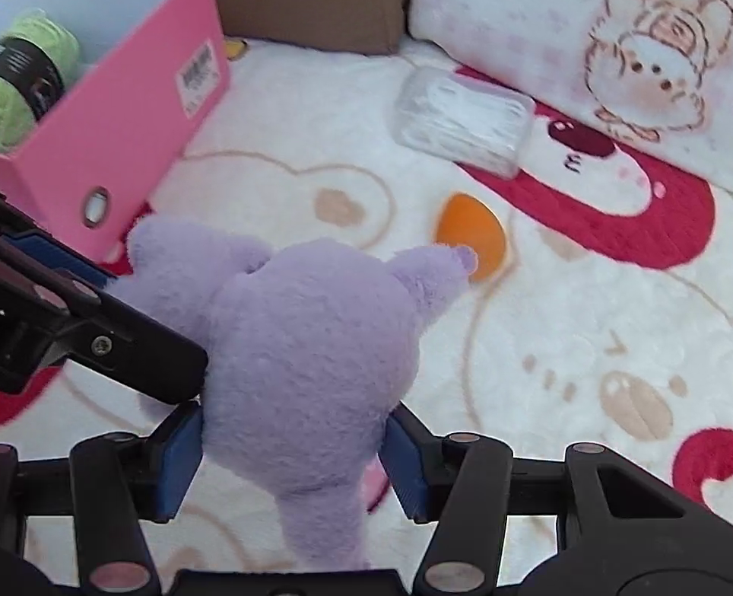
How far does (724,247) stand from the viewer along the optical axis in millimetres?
339

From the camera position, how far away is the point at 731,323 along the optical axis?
12.03 inches

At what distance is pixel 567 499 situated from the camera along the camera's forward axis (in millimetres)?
81

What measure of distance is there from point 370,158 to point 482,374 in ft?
0.55

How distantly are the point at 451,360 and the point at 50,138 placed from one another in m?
0.24

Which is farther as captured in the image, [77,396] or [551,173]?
[551,173]

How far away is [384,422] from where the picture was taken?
13.7cm

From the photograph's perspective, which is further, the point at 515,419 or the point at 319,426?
the point at 515,419

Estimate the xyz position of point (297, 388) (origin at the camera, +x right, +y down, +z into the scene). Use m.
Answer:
(-0.016, 0.021, 0.130)

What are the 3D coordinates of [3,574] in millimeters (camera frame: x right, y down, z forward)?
(-39, 32, 48)

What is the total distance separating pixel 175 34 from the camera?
12.63 inches

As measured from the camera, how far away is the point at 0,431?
0.26m

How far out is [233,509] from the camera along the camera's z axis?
25.0cm

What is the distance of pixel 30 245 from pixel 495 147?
0.956 feet

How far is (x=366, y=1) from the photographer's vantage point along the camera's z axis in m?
0.40

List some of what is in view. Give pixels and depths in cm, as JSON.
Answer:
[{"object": "pink box", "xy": [109, 125], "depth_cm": 29.3}]

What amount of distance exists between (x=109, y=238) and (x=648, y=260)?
343 mm

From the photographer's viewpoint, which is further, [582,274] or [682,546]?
[582,274]
